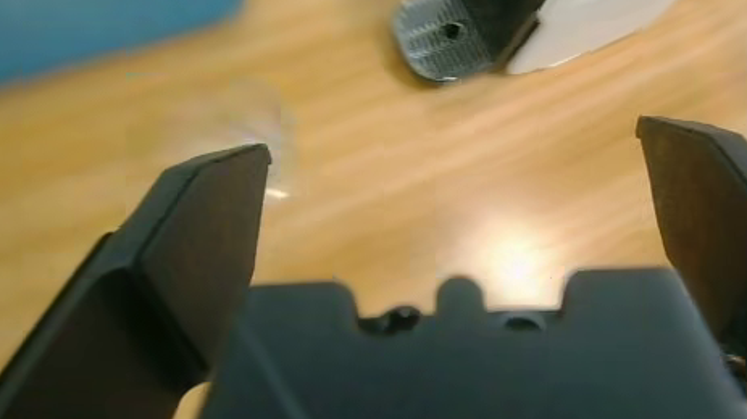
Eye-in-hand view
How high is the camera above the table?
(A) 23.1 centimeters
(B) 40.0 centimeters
B
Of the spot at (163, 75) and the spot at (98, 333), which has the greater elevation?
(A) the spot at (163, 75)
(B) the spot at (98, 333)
B
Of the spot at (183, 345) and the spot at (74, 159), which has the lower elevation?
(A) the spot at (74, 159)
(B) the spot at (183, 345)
A
